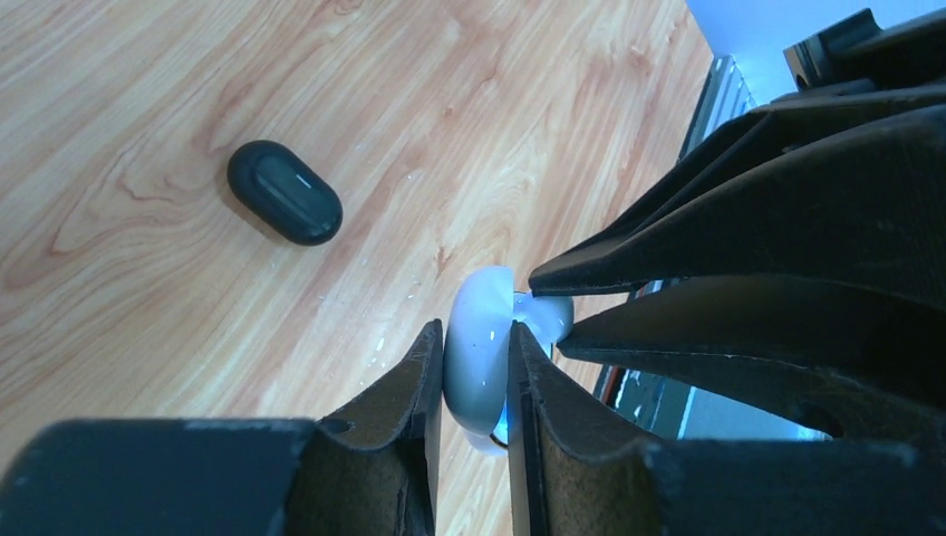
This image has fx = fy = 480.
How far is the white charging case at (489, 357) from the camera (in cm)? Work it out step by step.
Physical span ≈ 4.6 cm
Endpoints: (457, 422), (522, 292)
Span in the image = sqrt((522 - 457)^2 + (422 - 292)^2) = 145 px
Distance from the camera = focal length * physical span / span in the image = 480 * 4.6 / 145 = 15.2 cm
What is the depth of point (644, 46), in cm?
54.6
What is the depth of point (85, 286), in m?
0.221
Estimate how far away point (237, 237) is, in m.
0.263
